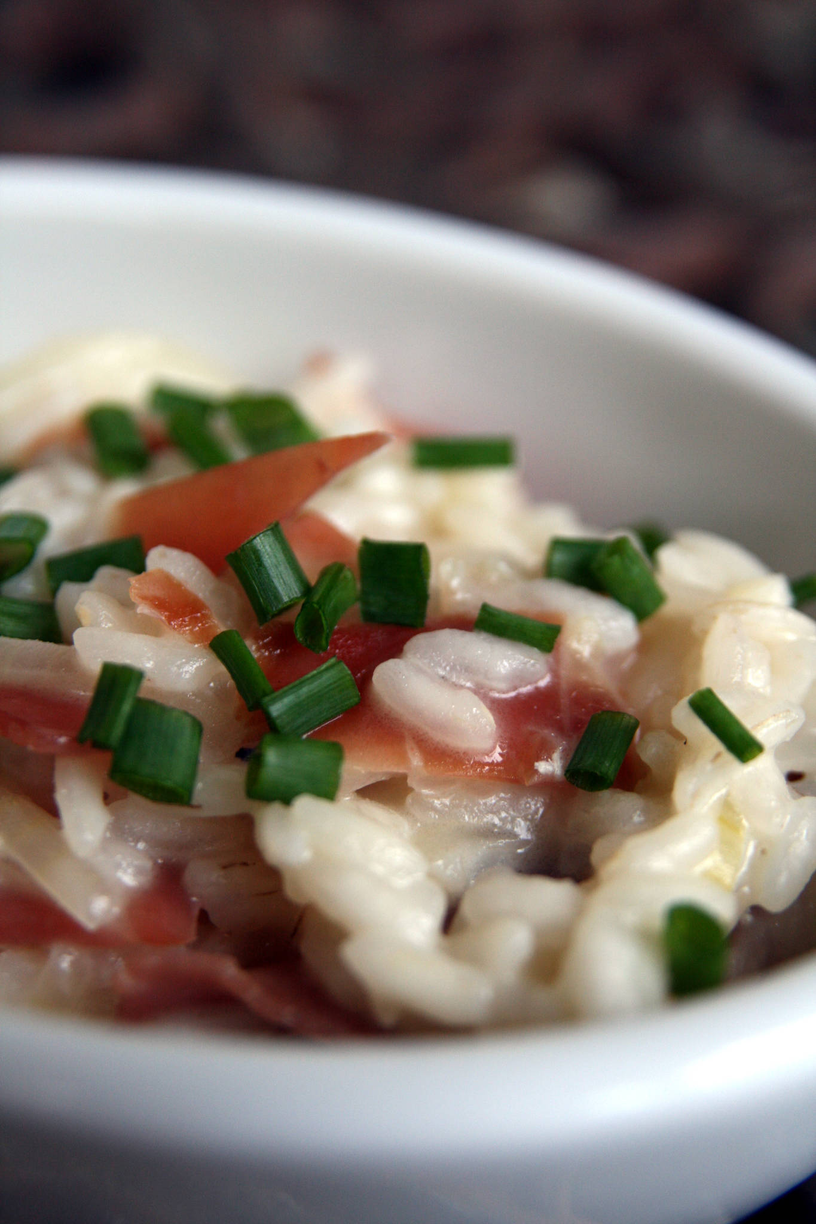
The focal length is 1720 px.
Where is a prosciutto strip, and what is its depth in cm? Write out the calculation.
Pixel: (226, 983)
Opposite edges: (116, 973), (369, 1027)
Span in pixels = sqrt((369 - 116)^2 + (1027 - 973)^2) = 259 px
Actual span ≈ 1.4 cm
Distance from the camera = focal length * actual span / span in pixels = 1720 * 1.4 / 259 = 9.3 cm
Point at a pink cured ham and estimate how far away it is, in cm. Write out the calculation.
Pixel: (404, 747)
Opposite edges: (260, 662), (635, 758)
Span in pixels = sqrt((635 - 260)^2 + (758 - 662)^2) = 387 px
Actual span ≈ 2.3 cm
Distance from the camera = focal length * actual span / span in pixels = 1720 * 2.3 / 387 = 10.2 cm
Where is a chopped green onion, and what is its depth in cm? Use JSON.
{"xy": [268, 573], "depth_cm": 10.3}
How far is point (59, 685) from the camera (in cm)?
9.9
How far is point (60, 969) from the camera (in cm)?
9.4
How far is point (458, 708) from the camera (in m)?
0.098
